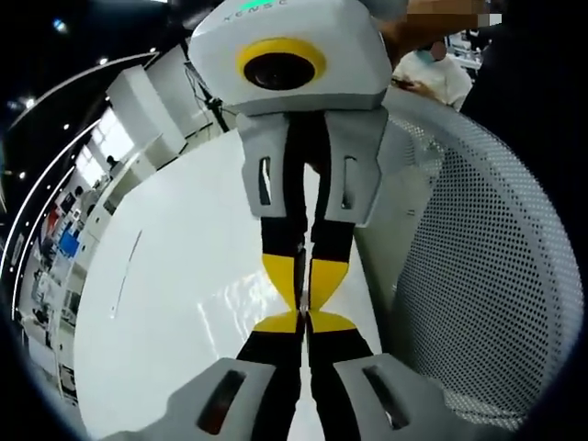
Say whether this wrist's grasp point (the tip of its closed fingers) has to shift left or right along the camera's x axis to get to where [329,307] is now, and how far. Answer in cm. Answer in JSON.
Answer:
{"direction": "right", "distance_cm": 3.6}

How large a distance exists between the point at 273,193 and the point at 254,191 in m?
0.012

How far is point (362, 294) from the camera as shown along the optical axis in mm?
199

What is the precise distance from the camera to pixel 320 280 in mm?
109

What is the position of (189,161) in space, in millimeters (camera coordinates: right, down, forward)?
(-430, -235, 652)

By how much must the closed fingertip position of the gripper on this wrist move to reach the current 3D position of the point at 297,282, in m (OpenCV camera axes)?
(0.001, -0.013, -0.008)

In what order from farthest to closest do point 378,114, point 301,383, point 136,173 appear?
point 136,173 > point 301,383 > point 378,114

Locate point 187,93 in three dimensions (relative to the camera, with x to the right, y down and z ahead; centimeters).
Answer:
(-254.3, -291.6, 318.3)

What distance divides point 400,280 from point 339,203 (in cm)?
15.7

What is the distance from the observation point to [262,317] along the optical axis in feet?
0.706

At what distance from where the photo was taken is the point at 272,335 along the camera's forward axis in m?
0.078

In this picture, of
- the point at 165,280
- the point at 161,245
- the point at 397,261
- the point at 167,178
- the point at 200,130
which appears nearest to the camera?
the point at 397,261

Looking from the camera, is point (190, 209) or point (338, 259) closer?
point (338, 259)

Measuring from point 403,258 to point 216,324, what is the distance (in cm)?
25.8

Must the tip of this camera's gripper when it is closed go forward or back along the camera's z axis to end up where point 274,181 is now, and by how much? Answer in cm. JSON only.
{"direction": "back", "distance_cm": 2.4}

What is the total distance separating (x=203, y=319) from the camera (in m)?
0.232

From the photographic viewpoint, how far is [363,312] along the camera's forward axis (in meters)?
0.185

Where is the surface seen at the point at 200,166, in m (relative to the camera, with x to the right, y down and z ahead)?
(-0.325, -0.179, 0.566)

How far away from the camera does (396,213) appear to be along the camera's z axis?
0.243 m

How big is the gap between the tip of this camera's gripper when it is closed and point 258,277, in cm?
14.2

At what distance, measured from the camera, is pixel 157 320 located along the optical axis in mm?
247

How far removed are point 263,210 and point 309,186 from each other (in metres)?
0.236

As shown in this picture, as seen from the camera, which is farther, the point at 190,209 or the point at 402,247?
the point at 190,209

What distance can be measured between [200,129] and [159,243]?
4700 millimetres

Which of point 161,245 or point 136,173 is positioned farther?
point 136,173

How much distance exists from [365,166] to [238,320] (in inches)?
9.13

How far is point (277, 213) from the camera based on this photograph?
0.106 meters
